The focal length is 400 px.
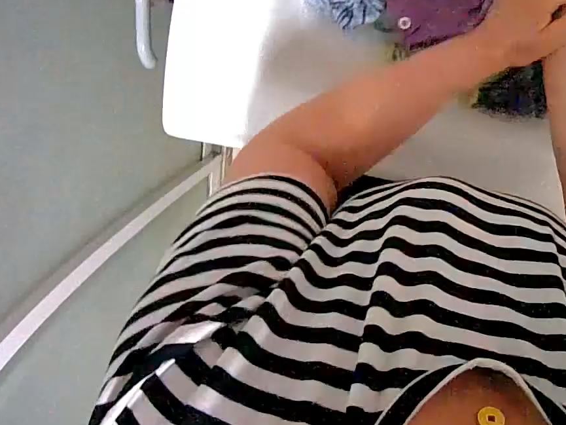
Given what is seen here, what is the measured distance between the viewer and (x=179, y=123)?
49.5cm

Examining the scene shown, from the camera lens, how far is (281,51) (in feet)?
1.59

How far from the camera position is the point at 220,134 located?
489 mm

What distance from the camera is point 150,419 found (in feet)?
0.48

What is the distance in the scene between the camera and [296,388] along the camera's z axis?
0.16 m

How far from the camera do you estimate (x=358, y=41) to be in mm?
482

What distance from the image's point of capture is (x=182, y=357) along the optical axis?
16.6cm
